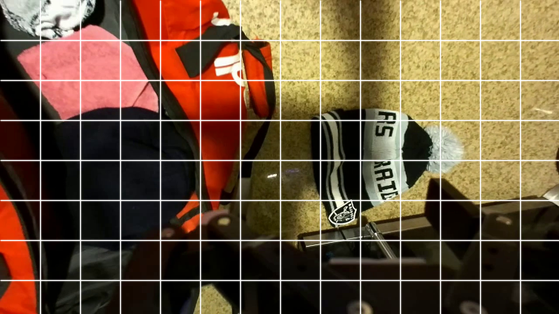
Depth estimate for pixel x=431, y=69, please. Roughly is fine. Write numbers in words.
Fifty-two centimetres
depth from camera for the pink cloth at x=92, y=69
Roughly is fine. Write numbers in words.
Thirty-eight centimetres
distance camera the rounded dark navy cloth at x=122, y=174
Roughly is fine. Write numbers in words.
Thirty-eight centimetres
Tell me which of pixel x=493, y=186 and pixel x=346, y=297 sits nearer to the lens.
Pixel x=346, y=297
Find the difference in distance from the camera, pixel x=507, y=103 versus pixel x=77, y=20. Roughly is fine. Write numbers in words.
Twenty centimetres
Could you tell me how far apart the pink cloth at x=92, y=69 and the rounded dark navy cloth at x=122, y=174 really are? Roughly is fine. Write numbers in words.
Thirteen centimetres
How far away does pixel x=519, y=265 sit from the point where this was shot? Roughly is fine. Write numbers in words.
Nine centimetres
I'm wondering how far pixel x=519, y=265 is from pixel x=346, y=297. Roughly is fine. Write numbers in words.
Six centimetres
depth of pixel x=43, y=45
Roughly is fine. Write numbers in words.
Thirty-six centimetres
